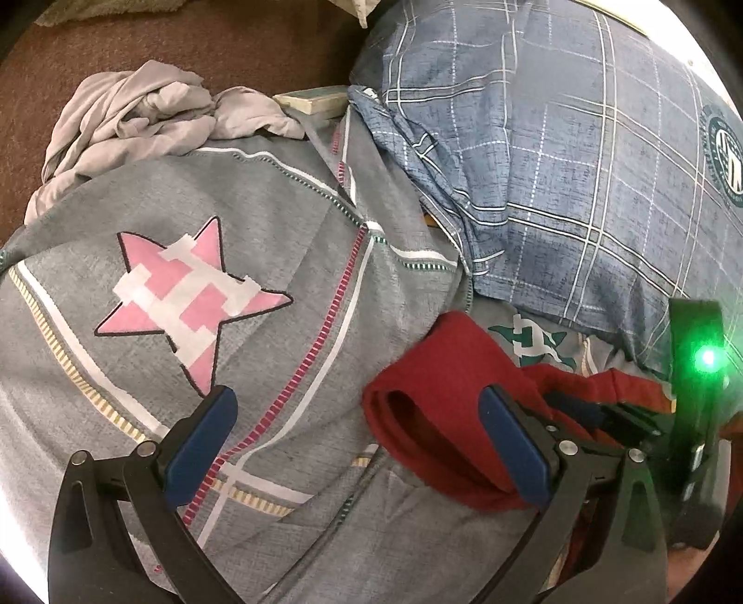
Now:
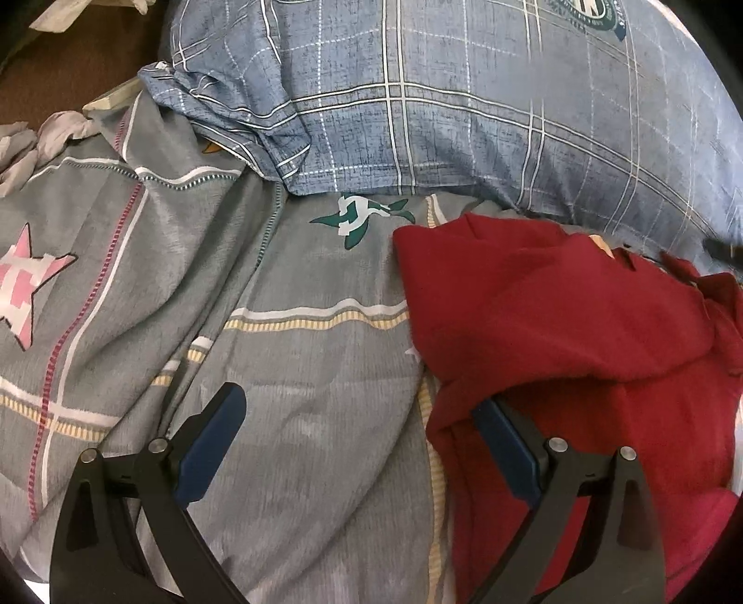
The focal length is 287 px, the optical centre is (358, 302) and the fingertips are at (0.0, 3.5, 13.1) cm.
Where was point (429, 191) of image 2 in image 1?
[581, 328]
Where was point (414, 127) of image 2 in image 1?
[595, 273]
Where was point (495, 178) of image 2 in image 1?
[632, 333]
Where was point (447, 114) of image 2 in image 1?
[623, 270]
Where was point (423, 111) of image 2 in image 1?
[608, 263]
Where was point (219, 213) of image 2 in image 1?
[441, 310]
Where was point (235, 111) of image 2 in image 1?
[458, 192]
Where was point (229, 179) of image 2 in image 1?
[453, 274]
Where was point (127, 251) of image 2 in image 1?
[355, 319]
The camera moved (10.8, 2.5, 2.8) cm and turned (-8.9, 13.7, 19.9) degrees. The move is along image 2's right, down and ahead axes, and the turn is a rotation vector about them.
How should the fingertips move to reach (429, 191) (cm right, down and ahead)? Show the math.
In image 1: (581, 328)
Lens distortion: too large to triangulate
Depth: about 27.9 cm
Right of the camera: about 7.5 cm
Down from the camera: about -11.7 cm
From the fingertips = (right, down, depth) - fingertips = (7.5, -11.7, 27.9) - (0.0, 3.5, 13.1) = (7.5, -15.2, 14.8) cm
Would closing now pinch that exact spot? no
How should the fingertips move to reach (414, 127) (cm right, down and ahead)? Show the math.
In image 1: (595, 273)
Lens distortion: too large to triangulate
Depth: about 23.2 cm
Right of the camera: about 5.4 cm
Down from the camera: about -16.6 cm
From the fingertips = (right, down, depth) - fingertips = (5.4, -16.6, 23.2) - (0.0, 3.5, 13.1) = (5.4, -20.1, 10.1) cm
Would closing now pinch that exact spot? no
